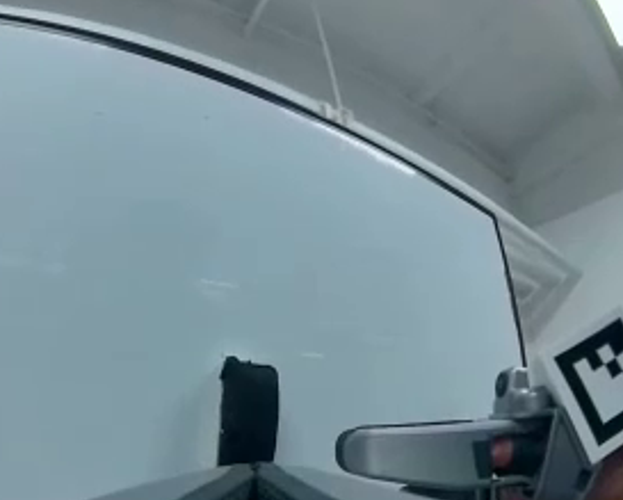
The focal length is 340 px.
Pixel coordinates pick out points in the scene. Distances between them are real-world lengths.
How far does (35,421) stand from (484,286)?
33.28 inches

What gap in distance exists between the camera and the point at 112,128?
0.36m

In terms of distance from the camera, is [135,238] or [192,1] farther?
[192,1]

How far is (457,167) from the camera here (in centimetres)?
272.4

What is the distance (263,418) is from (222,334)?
97mm

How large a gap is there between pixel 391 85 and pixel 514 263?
151.2 cm

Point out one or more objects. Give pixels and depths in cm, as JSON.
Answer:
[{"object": "eraser", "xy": [245, 409], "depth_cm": 29.0}]

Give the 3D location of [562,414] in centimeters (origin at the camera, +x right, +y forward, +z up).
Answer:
(13.6, 15.2, -8.0)

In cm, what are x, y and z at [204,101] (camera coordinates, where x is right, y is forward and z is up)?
(-14.3, 45.8, 21.1)

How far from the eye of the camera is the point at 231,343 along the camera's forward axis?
34.2cm

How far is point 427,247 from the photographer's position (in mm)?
660

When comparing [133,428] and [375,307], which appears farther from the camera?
[375,307]

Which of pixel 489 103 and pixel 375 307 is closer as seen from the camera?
pixel 375 307

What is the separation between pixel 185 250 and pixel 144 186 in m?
0.09

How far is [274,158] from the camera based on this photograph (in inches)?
19.47

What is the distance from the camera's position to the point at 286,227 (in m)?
0.46

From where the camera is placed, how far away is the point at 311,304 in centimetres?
42.9

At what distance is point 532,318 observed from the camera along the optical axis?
8.451 feet
